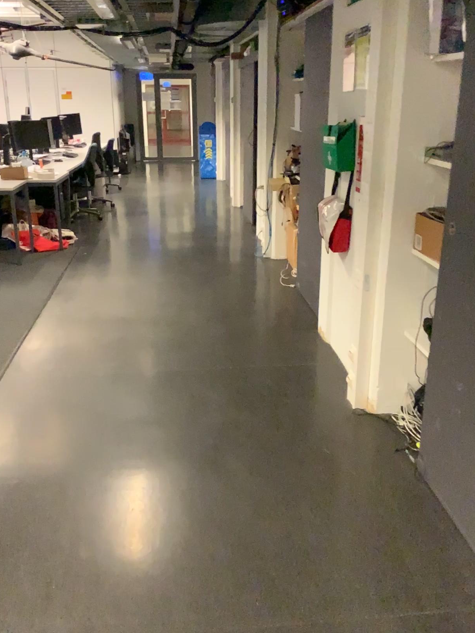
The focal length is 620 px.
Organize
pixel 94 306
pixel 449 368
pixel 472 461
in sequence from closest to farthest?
pixel 472 461 < pixel 449 368 < pixel 94 306

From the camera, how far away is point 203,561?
2.13 metres

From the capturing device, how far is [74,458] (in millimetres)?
2730

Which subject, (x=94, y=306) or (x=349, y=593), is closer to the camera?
(x=349, y=593)

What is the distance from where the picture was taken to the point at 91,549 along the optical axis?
2.18 m

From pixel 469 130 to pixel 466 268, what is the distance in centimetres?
46

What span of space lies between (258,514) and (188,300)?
2653 millimetres

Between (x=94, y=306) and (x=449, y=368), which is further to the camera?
(x=94, y=306)

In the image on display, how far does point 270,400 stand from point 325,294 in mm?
999

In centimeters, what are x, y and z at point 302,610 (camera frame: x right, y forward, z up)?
(20, 193, -91)

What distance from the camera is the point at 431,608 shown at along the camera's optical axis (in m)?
1.94

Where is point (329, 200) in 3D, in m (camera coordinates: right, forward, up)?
(0.53, 3.62, 0.67)

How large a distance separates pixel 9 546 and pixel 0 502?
0.28 meters

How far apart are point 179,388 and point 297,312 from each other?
150 cm

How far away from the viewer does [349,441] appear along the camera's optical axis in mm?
2887

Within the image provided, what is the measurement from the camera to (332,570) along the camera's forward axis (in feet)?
6.87

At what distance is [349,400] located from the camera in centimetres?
326

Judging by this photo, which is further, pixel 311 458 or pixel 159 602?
pixel 311 458

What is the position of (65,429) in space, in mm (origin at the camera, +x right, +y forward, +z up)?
(-822, 2972, -540)

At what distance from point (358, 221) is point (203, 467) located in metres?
1.39

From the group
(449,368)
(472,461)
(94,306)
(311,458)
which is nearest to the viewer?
(472,461)

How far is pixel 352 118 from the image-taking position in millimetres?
3407

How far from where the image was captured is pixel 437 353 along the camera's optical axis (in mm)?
2335
